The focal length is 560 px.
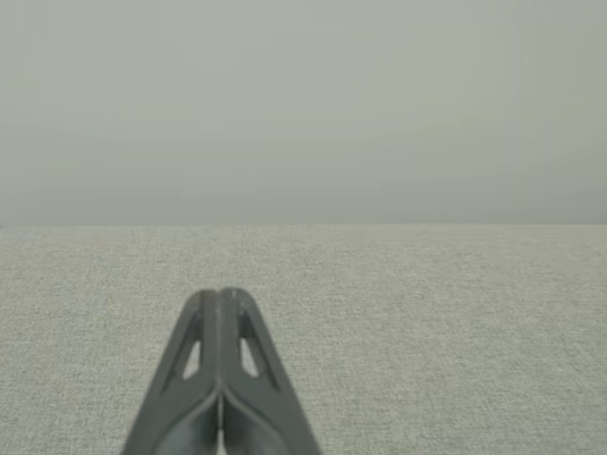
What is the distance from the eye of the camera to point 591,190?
776mm

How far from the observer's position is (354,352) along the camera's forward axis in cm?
32.4

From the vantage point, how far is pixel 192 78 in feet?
2.130

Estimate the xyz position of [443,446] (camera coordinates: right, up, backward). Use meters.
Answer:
(0.066, -0.104, -0.270)

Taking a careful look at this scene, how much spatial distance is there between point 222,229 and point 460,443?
26.4 cm

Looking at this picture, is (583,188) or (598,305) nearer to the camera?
(598,305)

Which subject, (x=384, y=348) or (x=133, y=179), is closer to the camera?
(x=384, y=348)

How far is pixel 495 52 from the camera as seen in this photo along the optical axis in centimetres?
67.8

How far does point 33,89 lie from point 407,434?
58.3cm

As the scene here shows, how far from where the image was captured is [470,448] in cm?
27.1

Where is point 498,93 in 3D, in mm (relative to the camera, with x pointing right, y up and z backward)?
(221, 154, -700)

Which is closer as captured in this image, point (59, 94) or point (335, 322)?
point (335, 322)

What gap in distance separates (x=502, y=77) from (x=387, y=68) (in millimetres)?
131

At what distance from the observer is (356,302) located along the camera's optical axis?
0.371 metres

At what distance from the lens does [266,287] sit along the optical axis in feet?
1.250

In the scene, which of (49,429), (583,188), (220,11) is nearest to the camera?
(49,429)

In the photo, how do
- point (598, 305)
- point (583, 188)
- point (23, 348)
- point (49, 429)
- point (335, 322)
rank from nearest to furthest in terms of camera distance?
point (49, 429) → point (23, 348) → point (335, 322) → point (598, 305) → point (583, 188)

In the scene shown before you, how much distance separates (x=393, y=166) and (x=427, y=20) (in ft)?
0.556

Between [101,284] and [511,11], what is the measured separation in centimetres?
53.5

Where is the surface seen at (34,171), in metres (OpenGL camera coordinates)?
(-0.349, 0.076, -0.681)

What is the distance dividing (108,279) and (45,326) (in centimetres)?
6.4

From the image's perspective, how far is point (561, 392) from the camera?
1.022 feet

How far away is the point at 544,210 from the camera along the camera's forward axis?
0.784 metres
